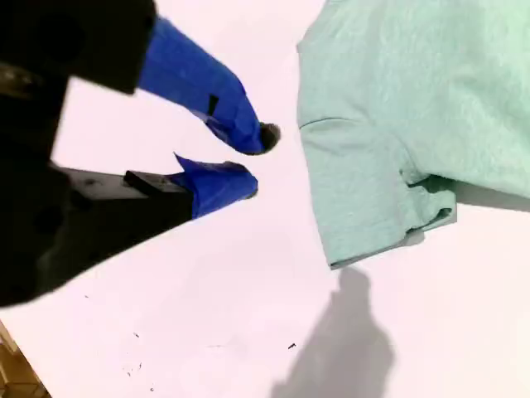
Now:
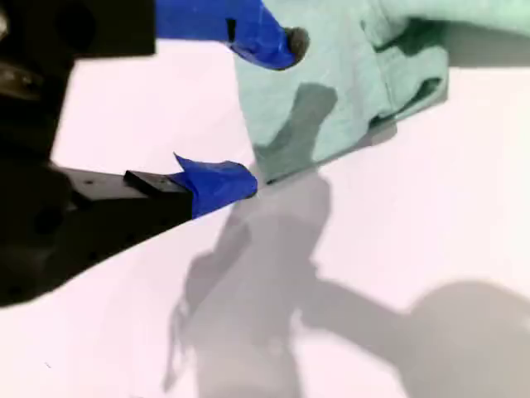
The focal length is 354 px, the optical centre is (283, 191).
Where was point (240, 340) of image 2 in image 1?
[289, 284]
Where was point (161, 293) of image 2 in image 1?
[228, 259]
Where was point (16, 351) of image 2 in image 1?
[90, 323]
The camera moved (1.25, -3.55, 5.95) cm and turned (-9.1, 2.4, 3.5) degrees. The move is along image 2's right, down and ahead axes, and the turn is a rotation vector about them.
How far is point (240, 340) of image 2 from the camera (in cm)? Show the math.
In image 1: (289, 284)
Lens distortion: too large to triangulate
Depth by eye ≈ 12.7 cm
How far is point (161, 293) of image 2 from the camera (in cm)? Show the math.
In image 1: (228, 259)
Lens distortion: too large to triangulate
Depth by eye ≈ 15.6 cm
